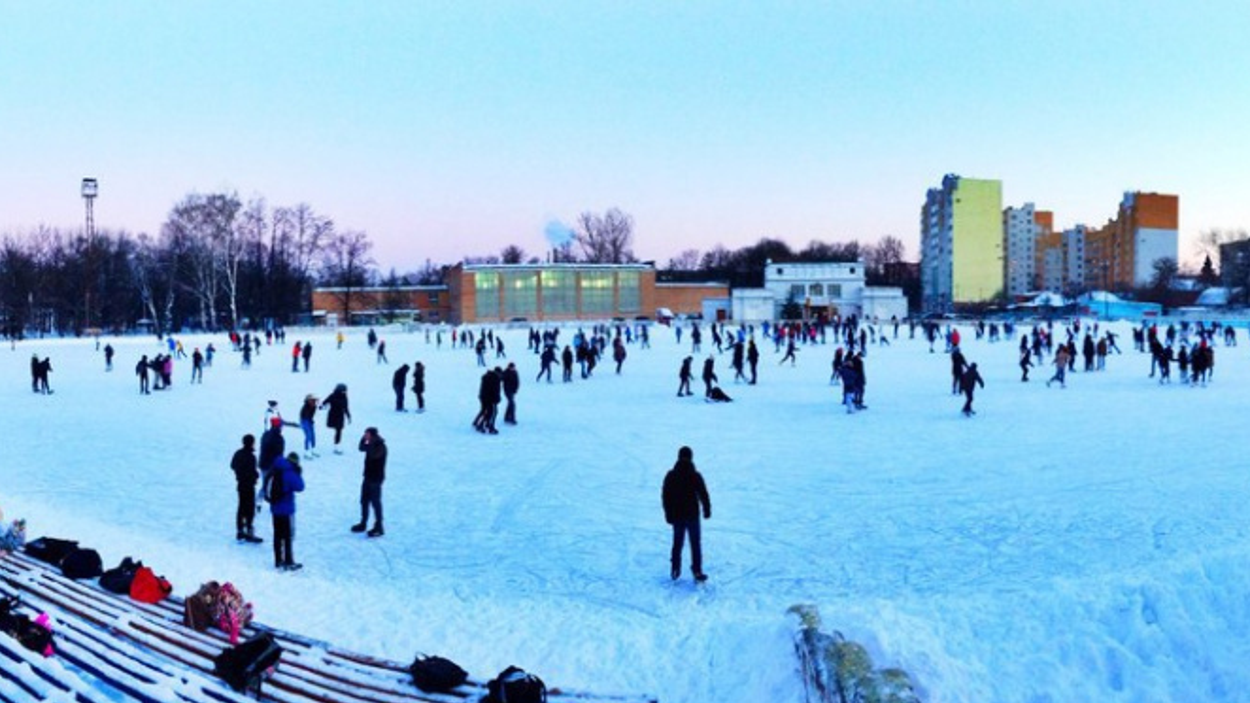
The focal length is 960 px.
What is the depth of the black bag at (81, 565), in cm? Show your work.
Opposite edges: (59, 565), (102, 565)
Physical size: about 32.7 cm
Apparent size = 102 - 59 = 43 px
Depth = focal length * physical size / apparent size = 960 * 32.7 / 43 = 730.0 cm
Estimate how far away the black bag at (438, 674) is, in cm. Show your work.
Opposite edges: (408, 673), (468, 675)
Physical size: about 32.4 cm
Apparent size = sqrt((468 - 408)^2 + (675 - 673)^2) = 60 px
Depth = focal length * physical size / apparent size = 960 * 32.4 / 60 = 518.4 cm
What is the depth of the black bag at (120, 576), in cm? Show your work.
Opposite edges: (130, 556), (113, 593)
Physical size: about 28.6 cm
Apparent size = sqrt((130 - 113)^2 + (593 - 556)^2) = 41 px
Depth = focal length * physical size / apparent size = 960 * 28.6 / 41 = 669.7 cm
